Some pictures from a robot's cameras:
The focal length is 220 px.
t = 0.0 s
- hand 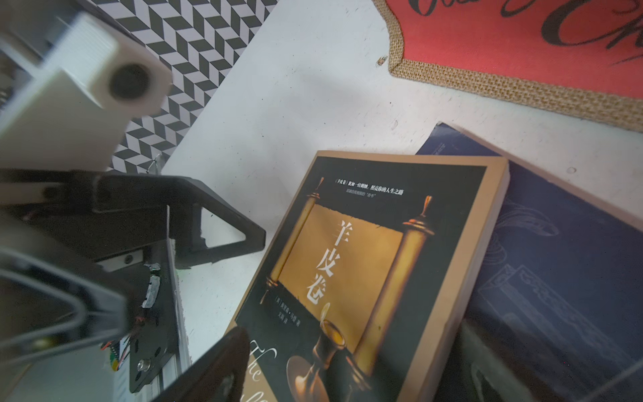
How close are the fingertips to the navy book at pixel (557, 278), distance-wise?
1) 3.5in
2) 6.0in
1)
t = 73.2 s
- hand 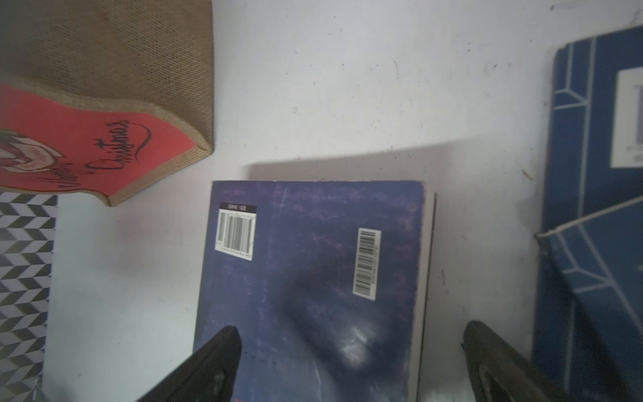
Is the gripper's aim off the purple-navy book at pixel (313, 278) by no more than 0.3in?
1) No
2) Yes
1)
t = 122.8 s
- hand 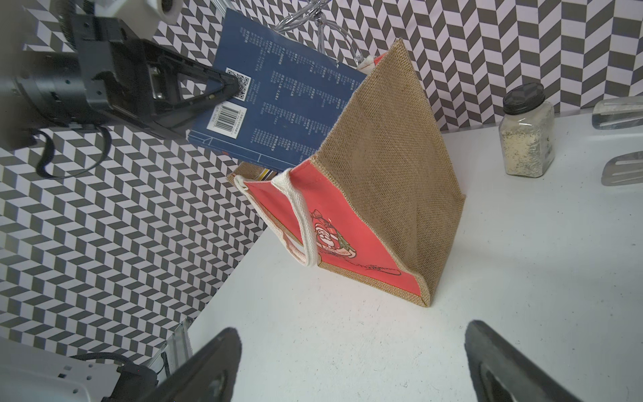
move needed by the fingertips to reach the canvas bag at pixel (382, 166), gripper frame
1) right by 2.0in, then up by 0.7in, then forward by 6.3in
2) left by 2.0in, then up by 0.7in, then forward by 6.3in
1)
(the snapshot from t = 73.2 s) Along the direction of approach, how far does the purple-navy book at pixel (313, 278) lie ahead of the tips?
0.4in
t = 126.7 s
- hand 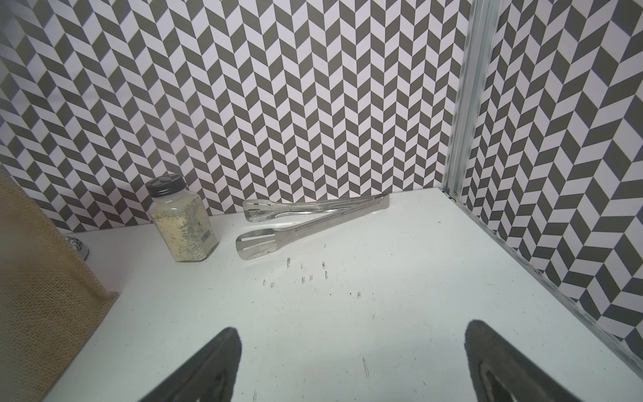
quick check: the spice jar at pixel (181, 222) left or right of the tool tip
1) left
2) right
1)
